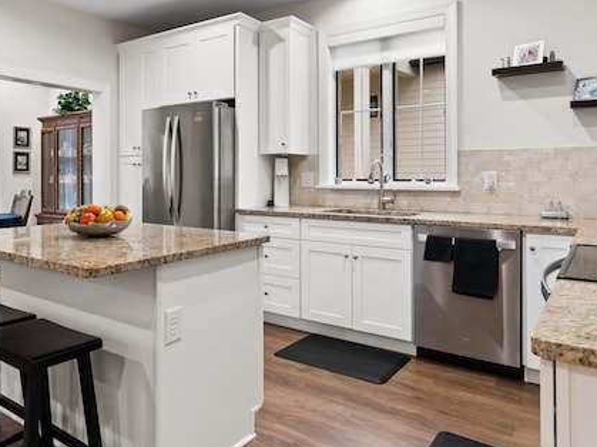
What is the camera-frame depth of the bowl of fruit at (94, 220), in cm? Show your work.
Edges: (63, 220), (131, 220)
True size parallel to the image plane ≈ 30.8 cm
Size in pixels = 131 - 63 = 68 px
Focal length ≈ 480 px
Depth = focal length · true size / size in pixels = 480 · 30.8 / 68 = 217.4 cm
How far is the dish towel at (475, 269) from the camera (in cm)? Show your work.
Edges: (475, 238), (475, 298)
True size parallel to the image plane ≈ 34.2 cm
Size in pixels = 298 - 238 = 60 px
Depth = focal length · true size / size in pixels = 480 · 34.2 / 60 = 273.6 cm
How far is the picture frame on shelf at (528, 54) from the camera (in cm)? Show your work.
Edges: (512, 55), (544, 51)
True size parallel to the image plane ≈ 20.9 cm
Size in pixels = √((544 - 512)² + (55 - 51)²) = 32 px
Depth = focal length · true size / size in pixels = 480 · 20.9 / 32 = 313.5 cm
